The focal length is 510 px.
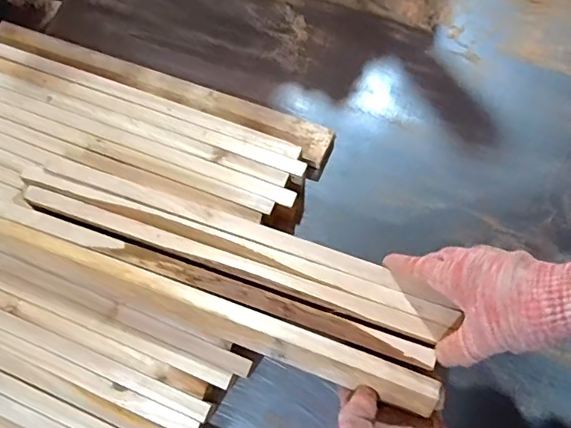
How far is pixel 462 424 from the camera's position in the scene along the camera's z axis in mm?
546

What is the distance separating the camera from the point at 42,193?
0.524m

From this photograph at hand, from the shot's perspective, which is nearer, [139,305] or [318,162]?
[139,305]

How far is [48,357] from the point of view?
0.517 metres

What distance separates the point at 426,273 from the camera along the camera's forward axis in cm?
46.3

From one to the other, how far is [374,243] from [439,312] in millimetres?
145

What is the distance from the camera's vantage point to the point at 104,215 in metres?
0.516

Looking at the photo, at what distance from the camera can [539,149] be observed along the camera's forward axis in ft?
2.065

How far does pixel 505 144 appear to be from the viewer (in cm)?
63.3

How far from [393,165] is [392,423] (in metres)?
0.298

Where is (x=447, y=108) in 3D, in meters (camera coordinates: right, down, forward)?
(0.204, -0.133, 0.652)

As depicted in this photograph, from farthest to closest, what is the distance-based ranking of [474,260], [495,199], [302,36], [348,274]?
[302,36]
[495,199]
[348,274]
[474,260]

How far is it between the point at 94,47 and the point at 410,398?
58.6 cm

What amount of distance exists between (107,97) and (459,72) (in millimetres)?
450

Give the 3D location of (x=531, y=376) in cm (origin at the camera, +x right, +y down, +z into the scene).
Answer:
(26.0, 17.3, 55.5)

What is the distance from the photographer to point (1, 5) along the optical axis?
1250mm

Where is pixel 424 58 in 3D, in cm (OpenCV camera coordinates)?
(18.2, -20.4, 67.6)

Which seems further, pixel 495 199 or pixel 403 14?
pixel 403 14

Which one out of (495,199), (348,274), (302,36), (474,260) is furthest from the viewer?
(302,36)

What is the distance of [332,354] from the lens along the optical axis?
0.474m

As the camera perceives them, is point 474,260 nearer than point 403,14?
Yes

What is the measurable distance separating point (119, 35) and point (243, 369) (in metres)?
0.482

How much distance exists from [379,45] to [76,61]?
1.332 feet
